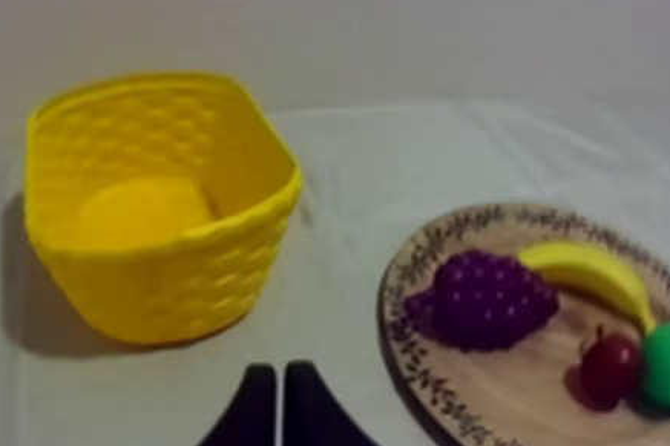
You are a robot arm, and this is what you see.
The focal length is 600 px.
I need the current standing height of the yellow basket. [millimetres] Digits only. 117
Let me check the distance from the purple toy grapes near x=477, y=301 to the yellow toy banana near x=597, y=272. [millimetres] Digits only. 147
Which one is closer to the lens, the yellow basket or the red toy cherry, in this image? red toy cherry
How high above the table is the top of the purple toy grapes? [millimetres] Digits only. 66
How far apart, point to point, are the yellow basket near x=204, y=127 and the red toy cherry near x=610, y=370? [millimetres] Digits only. 410
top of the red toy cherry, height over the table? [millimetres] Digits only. 51
